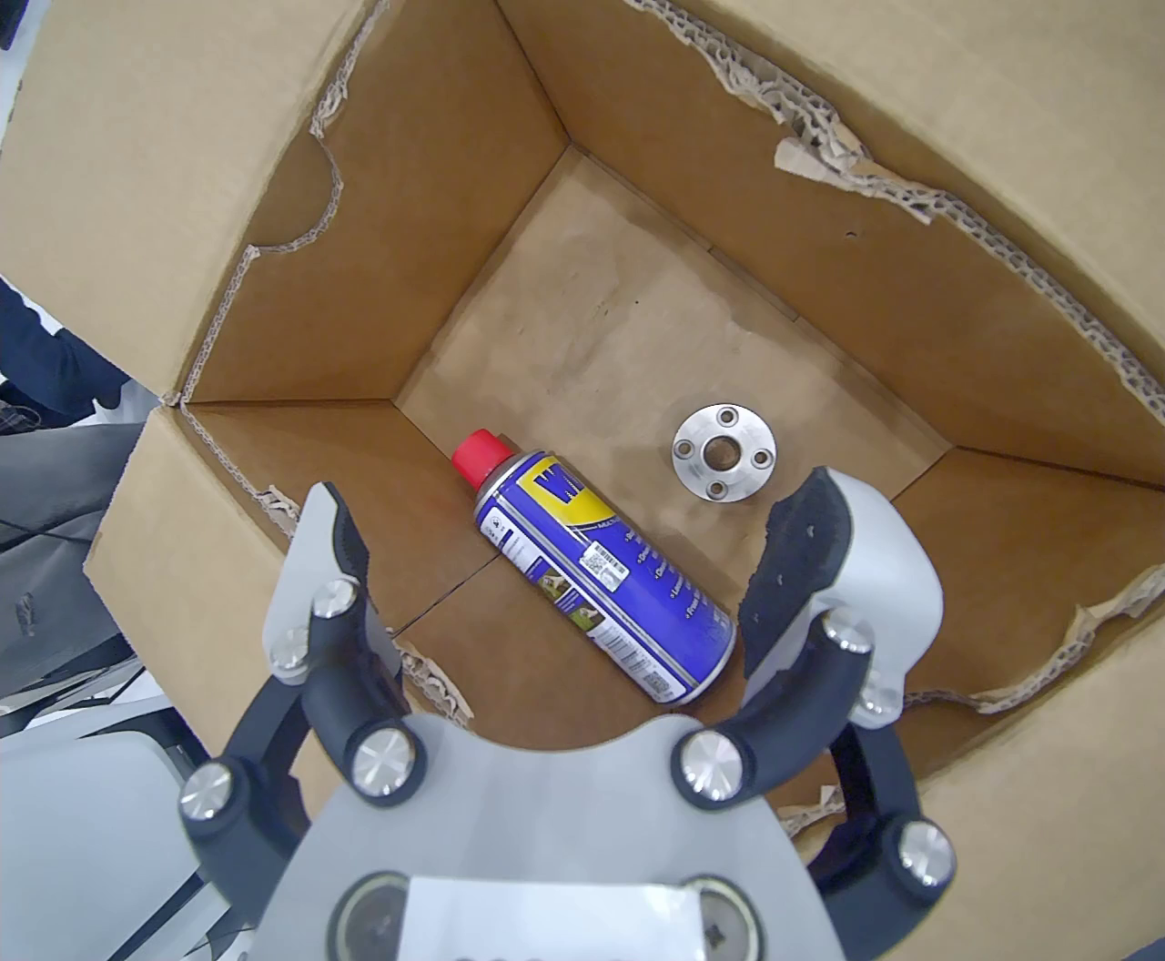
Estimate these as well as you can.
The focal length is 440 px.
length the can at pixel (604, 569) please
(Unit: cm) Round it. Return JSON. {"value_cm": 20}
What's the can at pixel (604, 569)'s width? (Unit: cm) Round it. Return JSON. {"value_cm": 6}
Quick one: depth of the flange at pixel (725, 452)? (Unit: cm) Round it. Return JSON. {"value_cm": 25}
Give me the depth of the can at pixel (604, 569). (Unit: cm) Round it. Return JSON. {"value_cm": 24}
